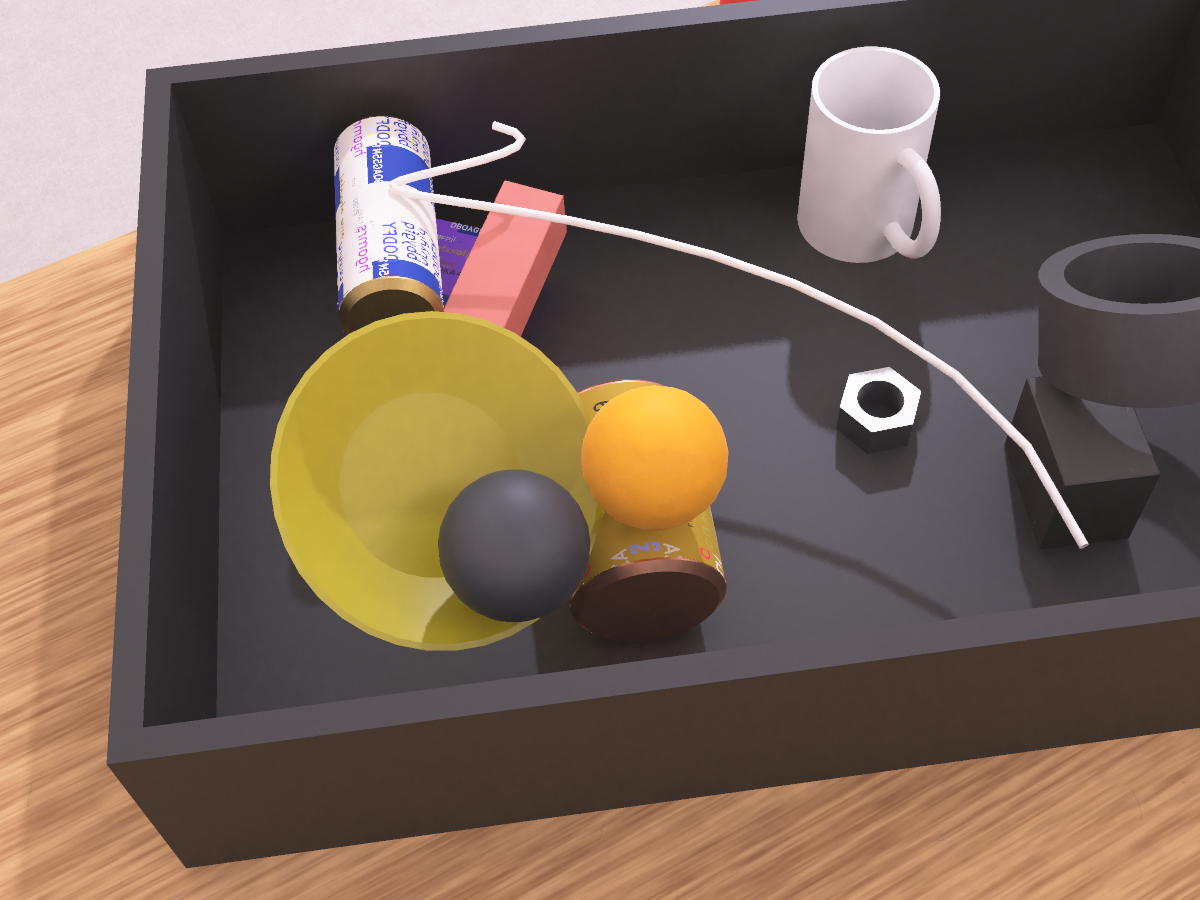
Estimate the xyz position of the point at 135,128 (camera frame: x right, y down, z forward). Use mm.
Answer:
(-647, -448, 2098)

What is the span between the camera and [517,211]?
2.543 ft

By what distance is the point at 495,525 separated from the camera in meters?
0.63

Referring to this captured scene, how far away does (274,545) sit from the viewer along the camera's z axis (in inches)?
30.47

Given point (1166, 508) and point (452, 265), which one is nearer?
point (1166, 508)

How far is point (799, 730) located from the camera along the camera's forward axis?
0.65 meters

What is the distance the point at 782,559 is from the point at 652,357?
145 mm

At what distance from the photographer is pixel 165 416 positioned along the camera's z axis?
0.69 meters

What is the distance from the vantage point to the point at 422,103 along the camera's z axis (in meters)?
0.84

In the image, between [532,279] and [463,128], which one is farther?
[463,128]

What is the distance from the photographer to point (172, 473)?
2.277 ft

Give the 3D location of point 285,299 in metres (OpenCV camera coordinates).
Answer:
(-0.181, -0.087, 0.868)

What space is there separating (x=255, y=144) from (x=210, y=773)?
38.8cm

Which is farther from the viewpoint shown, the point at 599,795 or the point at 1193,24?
the point at 1193,24

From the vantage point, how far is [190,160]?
82.9 cm

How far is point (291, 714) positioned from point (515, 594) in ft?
0.34

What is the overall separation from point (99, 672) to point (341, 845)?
6.16 inches
